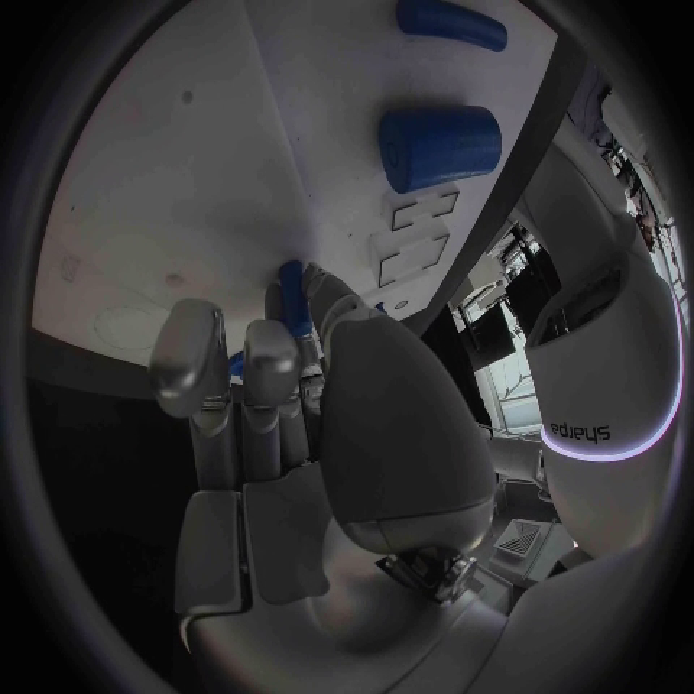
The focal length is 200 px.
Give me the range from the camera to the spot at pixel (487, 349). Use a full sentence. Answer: The camera is separated from the spot at pixel (487, 349) by 1316 millimeters.
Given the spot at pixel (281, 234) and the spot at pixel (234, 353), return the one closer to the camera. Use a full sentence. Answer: Of the spot at pixel (281, 234) and the spot at pixel (234, 353), the lower depth value goes to the spot at pixel (281, 234).
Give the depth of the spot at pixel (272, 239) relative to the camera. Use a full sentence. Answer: Measured from the camera, the spot at pixel (272, 239) is 100 millimeters away.
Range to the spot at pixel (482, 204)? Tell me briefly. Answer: The depth of the spot at pixel (482, 204) is 148 millimeters.
